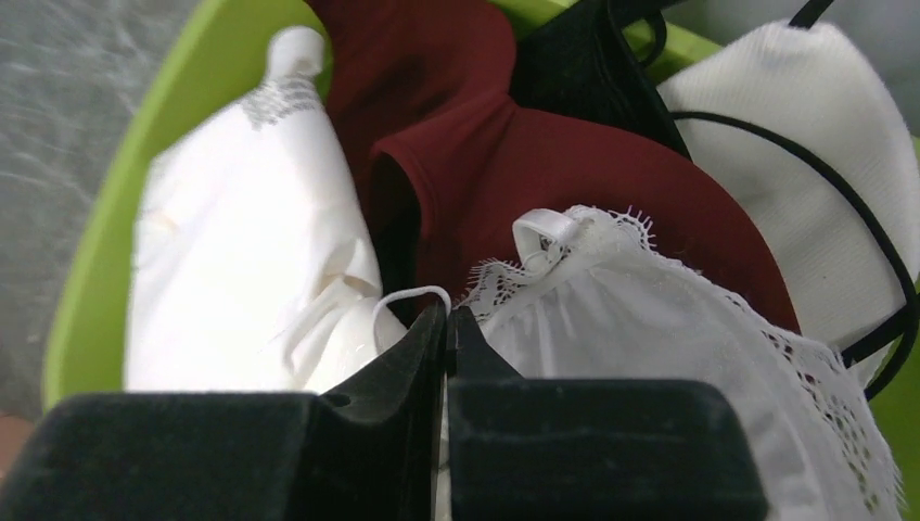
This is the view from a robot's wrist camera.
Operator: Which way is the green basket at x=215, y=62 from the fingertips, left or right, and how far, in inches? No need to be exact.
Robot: Left 4 inches.
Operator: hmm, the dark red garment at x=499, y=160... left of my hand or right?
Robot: Right.
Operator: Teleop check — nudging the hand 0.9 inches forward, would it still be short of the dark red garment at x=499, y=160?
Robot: Yep.
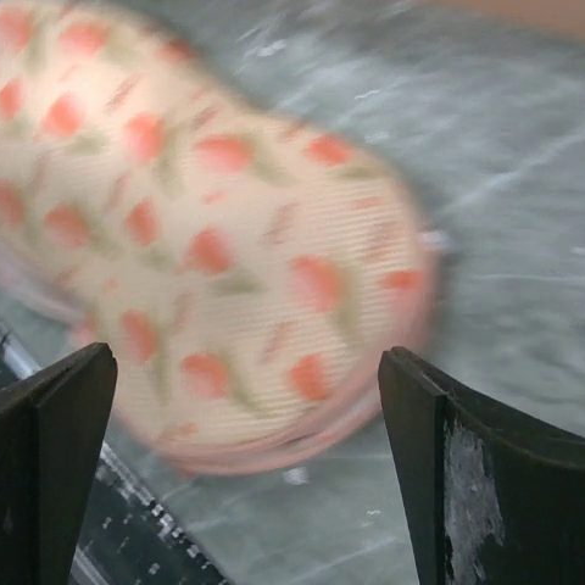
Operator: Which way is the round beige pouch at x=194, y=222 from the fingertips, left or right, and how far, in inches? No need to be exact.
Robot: Left 1 inch.
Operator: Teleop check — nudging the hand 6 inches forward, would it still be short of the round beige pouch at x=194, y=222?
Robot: Nope.
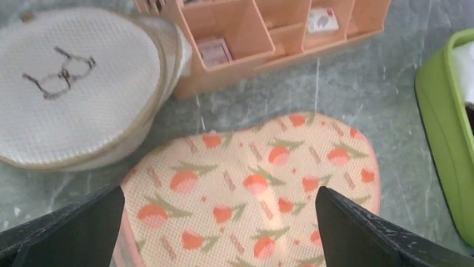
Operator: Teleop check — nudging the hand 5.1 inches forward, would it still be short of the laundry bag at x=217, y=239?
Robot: Nope.
